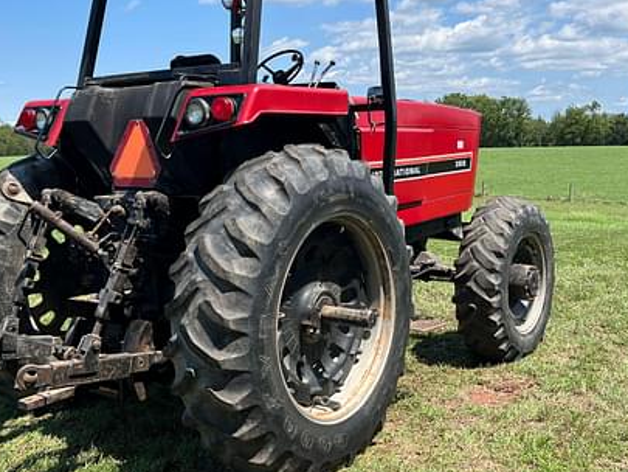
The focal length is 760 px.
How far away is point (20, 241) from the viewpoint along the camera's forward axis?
3.96 m

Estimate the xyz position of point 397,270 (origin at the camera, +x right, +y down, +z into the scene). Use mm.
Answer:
(450, 187, 4097)

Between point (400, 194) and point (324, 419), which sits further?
point (400, 194)

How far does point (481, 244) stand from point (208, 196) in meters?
2.68

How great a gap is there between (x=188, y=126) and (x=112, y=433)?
5.95 feet

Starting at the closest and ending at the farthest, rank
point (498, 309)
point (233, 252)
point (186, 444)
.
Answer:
1. point (233, 252)
2. point (186, 444)
3. point (498, 309)

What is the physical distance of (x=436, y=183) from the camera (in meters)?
5.89

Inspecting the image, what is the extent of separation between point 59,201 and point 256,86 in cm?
126

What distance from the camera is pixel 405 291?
414cm

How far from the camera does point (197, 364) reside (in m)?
3.08

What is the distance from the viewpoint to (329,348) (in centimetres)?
412

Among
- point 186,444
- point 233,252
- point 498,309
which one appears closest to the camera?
point 233,252

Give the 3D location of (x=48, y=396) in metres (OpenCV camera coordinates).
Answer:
(-1.15, 0.69, 3.28)

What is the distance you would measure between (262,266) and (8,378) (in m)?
1.75

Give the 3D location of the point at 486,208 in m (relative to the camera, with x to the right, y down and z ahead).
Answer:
(1.30, -0.21, 5.76)

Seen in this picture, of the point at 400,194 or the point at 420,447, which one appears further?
the point at 400,194

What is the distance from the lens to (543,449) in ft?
13.0

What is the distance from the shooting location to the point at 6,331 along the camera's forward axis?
11.6ft

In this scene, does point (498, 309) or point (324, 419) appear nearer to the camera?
point (324, 419)

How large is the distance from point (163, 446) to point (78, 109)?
1854 millimetres

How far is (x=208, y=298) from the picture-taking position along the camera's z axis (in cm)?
309

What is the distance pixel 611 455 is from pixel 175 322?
2.32 m

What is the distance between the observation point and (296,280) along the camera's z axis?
3.95 meters
